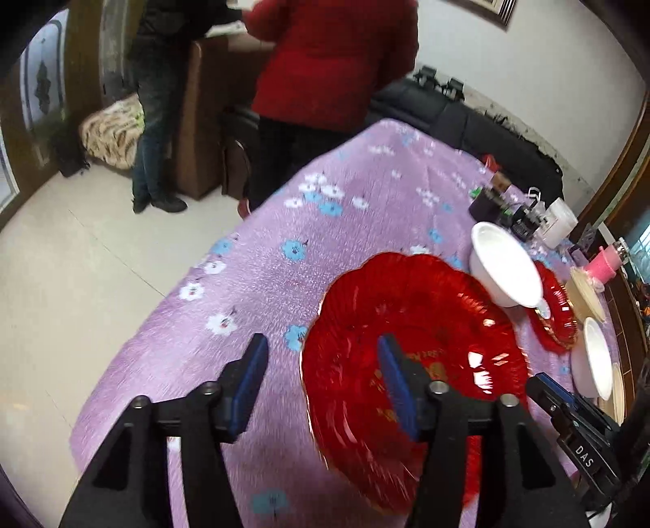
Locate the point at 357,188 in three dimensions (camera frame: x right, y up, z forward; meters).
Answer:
(0.042, 0.108, 0.303)

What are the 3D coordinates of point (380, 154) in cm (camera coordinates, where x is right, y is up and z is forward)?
(9.8, 20.9, 39.4)

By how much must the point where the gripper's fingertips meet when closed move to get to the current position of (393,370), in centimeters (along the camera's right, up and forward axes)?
(2.8, -0.4, -3.9)

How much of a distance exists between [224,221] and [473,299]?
127.3 centimetres

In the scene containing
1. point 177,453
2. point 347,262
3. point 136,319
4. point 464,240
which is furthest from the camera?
point 136,319

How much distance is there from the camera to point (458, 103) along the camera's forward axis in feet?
3.457

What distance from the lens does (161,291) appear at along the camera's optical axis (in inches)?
36.85

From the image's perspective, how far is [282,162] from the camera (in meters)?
0.925

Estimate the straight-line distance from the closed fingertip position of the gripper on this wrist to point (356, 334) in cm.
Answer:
5.0

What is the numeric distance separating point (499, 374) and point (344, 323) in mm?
158

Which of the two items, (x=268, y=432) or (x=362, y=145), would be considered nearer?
(x=268, y=432)

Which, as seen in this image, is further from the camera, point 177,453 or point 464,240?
point 464,240

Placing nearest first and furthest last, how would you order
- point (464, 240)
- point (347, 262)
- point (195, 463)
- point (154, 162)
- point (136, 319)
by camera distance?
1. point (195, 463)
2. point (347, 262)
3. point (464, 240)
4. point (136, 319)
5. point (154, 162)

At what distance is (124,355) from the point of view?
0.133 metres

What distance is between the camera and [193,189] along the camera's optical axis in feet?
3.945

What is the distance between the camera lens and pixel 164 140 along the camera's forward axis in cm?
87.3

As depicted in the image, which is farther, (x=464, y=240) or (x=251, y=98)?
(x=251, y=98)

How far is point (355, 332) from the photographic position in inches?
6.83

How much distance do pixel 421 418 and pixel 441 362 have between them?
0.152 m

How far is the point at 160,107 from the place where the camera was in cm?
71.3

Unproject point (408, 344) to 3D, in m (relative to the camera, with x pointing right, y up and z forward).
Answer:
(0.071, -0.059, 0.195)

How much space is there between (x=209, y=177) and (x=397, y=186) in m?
1.235

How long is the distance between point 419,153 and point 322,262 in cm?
40.8

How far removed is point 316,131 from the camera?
2.386 ft

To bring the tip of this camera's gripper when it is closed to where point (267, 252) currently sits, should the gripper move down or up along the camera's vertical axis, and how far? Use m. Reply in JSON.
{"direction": "up", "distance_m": 0.053}

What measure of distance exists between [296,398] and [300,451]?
38mm

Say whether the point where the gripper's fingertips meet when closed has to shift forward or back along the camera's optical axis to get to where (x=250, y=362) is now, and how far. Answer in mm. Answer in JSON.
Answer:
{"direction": "back", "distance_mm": 40}
